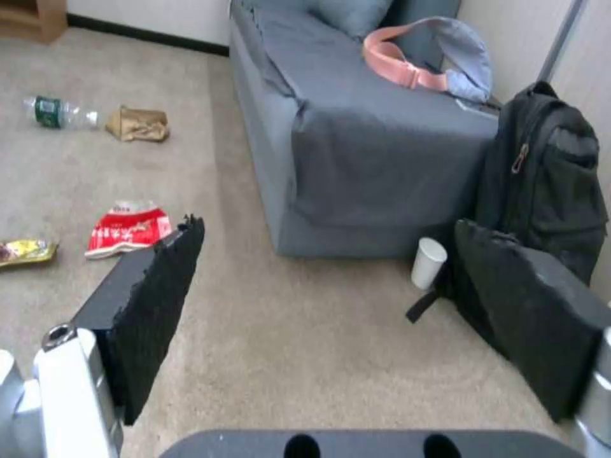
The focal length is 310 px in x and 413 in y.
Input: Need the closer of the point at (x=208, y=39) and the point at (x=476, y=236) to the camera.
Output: point at (x=476, y=236)
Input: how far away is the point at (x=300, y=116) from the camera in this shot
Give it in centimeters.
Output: 56.7
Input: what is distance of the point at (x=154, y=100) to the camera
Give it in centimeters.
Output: 124.0
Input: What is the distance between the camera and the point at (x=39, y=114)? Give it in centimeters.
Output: 89.2
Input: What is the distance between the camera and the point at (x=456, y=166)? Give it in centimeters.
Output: 72.0
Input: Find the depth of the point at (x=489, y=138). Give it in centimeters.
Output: 73.6
